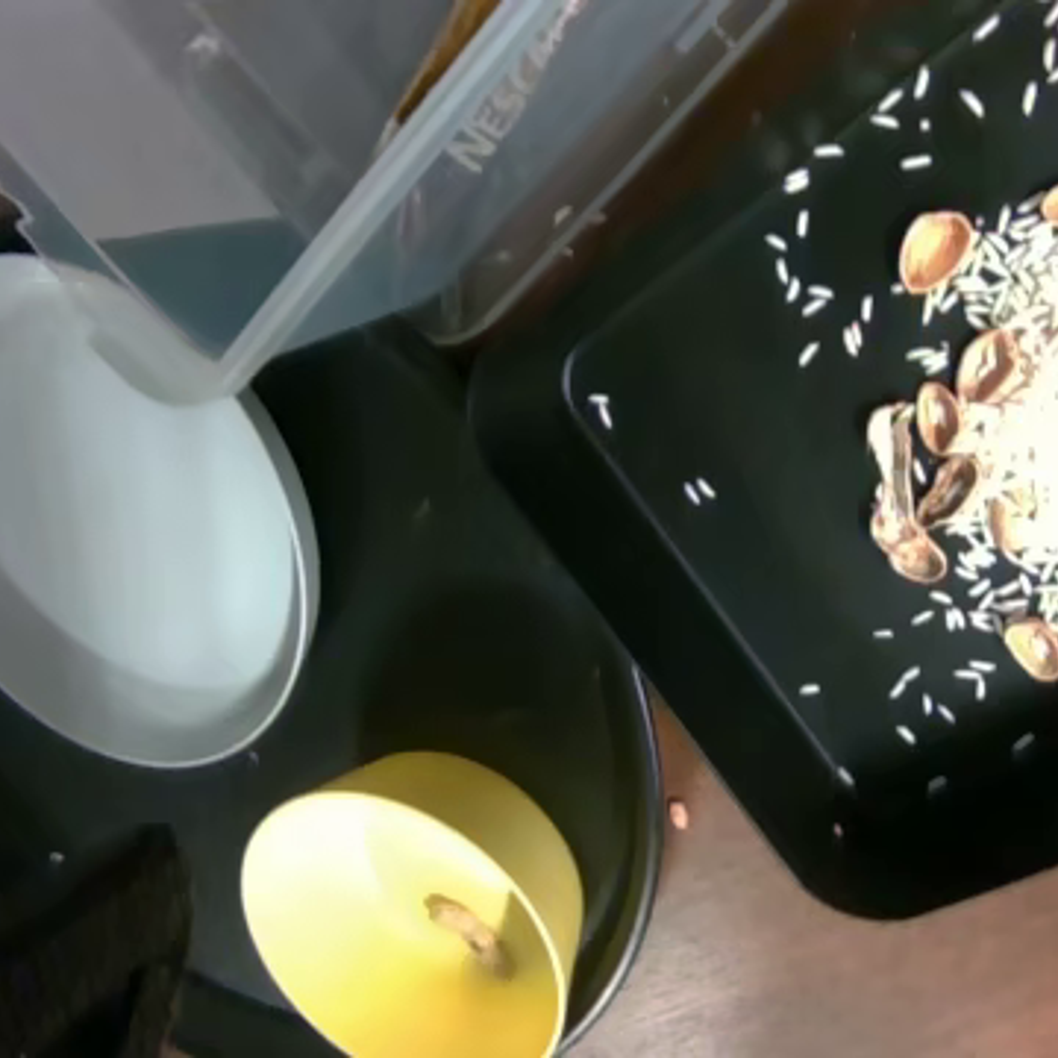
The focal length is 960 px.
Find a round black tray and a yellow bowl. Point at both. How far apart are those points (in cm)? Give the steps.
Round black tray: pixel (465, 662), depth ≈ 32.1 cm
Yellow bowl: pixel (407, 868), depth ≈ 35.2 cm
Gap in the image plane ≈ 8.5 cm
Depth gap = 35.2 − 32.1 = 3.1 cm
Straight-line distance = √(gap in the image plane² + depth gap²) = √(8.5² + 3.1²) = 9.0 cm
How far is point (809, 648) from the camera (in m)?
0.28
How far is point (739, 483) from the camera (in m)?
0.27
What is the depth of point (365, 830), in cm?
34.8
